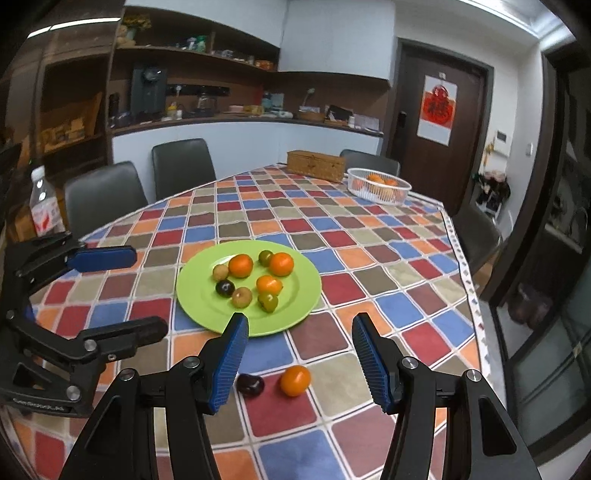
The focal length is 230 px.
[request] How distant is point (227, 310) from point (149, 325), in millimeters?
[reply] 208
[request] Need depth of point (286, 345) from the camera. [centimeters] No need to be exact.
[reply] 27
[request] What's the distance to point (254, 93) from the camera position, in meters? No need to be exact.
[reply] 2.09
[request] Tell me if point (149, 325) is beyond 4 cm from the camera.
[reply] Yes.
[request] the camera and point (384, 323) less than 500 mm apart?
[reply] Yes.
